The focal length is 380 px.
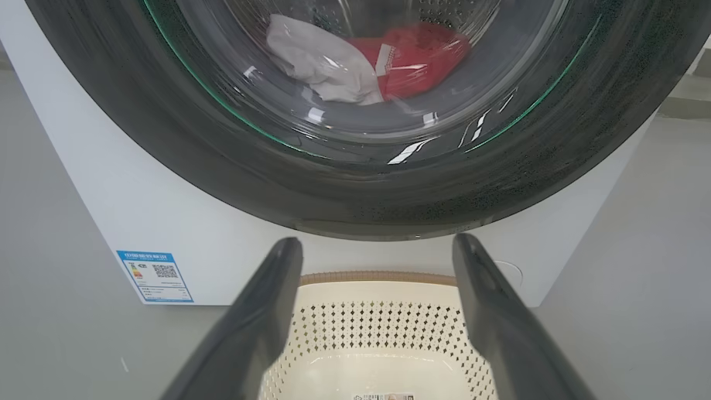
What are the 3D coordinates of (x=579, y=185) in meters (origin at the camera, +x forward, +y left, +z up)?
(0.372, -0.236, 0.016)

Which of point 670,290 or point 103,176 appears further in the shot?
point 670,290

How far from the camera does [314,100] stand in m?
0.384

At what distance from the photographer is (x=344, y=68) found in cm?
37.2

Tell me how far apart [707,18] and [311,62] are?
1.056 ft

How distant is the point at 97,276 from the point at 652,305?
2.959ft

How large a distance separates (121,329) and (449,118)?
1.583 ft

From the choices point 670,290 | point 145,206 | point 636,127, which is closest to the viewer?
point 636,127

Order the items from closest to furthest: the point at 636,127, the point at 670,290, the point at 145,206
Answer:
the point at 636,127
the point at 145,206
the point at 670,290

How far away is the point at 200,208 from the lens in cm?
42.0

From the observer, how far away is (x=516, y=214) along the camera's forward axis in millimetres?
411

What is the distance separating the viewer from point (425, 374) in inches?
19.12

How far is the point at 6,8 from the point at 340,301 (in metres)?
0.402

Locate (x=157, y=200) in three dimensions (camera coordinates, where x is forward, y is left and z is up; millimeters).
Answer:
(416, 209, 0)

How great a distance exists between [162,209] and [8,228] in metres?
0.357

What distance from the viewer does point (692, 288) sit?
65.2 cm

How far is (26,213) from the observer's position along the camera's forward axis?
615 millimetres

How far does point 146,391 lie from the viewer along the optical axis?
44.3 cm

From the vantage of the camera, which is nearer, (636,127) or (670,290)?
(636,127)

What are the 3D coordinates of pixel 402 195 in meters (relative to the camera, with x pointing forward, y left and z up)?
(0.363, -0.047, 0.004)

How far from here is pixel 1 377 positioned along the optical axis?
0.438 m

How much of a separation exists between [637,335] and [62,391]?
31.76 inches

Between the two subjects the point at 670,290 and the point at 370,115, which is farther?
the point at 670,290
